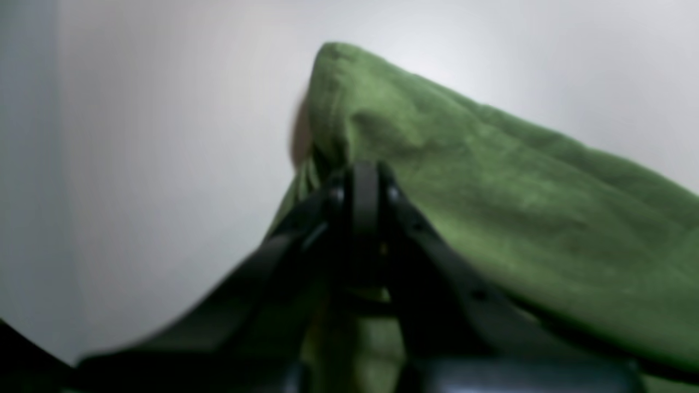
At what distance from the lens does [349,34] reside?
0.501 ft

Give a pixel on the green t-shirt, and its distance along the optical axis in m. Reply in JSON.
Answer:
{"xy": [519, 219], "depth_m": 0.135}

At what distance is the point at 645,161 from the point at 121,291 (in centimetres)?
24.7

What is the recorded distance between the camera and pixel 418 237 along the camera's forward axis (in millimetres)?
82

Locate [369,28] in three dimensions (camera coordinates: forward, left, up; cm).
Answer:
(15.4, -0.7, 8.9)

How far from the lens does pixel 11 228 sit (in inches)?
4.82

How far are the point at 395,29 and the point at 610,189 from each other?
133mm

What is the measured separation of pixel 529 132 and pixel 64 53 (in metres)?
0.230

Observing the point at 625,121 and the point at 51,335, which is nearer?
the point at 51,335

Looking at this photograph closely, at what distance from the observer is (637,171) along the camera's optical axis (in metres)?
0.143

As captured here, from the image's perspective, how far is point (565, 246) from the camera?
0.449 ft

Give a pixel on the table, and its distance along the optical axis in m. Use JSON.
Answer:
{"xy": [164, 136], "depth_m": 0.135}

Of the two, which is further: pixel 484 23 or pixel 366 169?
pixel 484 23

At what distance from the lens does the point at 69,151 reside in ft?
0.431

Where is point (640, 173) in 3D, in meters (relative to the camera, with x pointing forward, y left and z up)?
(0.143, -0.140, 0.013)

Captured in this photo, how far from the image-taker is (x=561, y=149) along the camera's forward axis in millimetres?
143

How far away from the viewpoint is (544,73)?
154 mm

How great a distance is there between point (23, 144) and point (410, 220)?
0.174 meters
